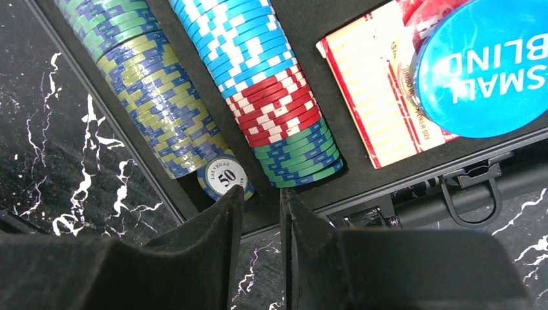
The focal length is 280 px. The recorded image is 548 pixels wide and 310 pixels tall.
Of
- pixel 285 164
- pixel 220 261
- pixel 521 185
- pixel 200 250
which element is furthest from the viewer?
pixel 521 185

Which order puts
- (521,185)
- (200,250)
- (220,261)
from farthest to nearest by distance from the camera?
(521,185)
(220,261)
(200,250)

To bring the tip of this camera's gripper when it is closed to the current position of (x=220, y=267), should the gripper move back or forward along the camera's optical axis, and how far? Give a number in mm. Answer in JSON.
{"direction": "back", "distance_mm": 40}

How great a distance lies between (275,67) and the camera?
4.67 inches

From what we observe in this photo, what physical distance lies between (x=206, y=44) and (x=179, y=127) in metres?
0.041

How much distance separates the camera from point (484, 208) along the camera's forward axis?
177 mm

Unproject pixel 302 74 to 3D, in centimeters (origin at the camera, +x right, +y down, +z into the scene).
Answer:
(1.3, -3.8, 12.8)

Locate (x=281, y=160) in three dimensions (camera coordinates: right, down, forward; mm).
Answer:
(3, 1, 131)

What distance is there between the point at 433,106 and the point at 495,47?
0.085 feet

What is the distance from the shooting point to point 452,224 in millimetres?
202

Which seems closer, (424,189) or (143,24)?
(143,24)

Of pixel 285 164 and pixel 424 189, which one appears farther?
pixel 424 189

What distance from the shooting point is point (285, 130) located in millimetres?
125

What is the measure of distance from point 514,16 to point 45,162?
0.316 meters

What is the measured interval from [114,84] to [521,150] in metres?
0.230

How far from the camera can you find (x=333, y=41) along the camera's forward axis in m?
0.115

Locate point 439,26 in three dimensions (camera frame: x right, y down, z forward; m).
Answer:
(0.057, -0.045, 0.095)

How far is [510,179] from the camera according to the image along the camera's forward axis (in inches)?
6.43

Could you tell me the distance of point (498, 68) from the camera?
96 millimetres

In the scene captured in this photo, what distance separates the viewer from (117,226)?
0.252 metres

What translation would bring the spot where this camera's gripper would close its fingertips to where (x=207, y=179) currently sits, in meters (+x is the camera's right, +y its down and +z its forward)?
(-0.035, -0.004, 0.030)

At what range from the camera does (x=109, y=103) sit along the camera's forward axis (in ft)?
0.497

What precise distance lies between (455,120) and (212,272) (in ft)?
0.344

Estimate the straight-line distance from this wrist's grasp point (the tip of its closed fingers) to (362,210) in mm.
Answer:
58

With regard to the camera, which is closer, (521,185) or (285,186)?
(285,186)

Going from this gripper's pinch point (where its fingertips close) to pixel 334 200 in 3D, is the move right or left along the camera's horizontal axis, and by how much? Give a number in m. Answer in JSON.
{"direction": "right", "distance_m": 0.040}

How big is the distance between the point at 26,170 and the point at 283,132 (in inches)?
10.02
